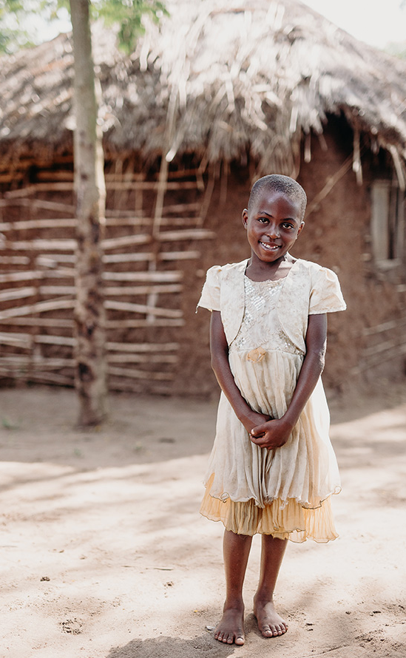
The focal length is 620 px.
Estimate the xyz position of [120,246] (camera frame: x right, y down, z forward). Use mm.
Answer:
(-809, -805, 6052)

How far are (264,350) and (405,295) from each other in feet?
16.6

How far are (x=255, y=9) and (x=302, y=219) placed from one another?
16.4ft

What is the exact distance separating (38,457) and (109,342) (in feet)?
7.07

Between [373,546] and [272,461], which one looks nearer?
[272,461]

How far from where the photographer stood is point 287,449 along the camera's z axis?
1923 mm

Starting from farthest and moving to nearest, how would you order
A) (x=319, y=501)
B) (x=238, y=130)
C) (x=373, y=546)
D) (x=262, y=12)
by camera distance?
(x=262, y=12) → (x=238, y=130) → (x=373, y=546) → (x=319, y=501)

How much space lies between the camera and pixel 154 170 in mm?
5836

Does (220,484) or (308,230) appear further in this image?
(308,230)

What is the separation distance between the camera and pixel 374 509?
316 cm

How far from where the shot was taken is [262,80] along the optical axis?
207 inches

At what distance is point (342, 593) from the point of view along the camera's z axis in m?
2.28

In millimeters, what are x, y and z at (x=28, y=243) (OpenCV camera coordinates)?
(-1775, -869, 6303)

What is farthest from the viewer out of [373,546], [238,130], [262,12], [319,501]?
[262,12]

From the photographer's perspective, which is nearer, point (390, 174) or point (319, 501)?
point (319, 501)

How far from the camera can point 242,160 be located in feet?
17.2

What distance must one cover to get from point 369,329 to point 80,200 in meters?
3.04

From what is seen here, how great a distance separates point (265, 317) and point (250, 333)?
0.23 feet

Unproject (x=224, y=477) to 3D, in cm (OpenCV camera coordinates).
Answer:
(7, 47, 194)

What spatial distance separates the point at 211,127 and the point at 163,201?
0.96 metres

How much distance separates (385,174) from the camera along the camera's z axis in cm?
621

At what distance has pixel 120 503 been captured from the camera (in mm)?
3287

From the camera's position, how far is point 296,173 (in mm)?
5298
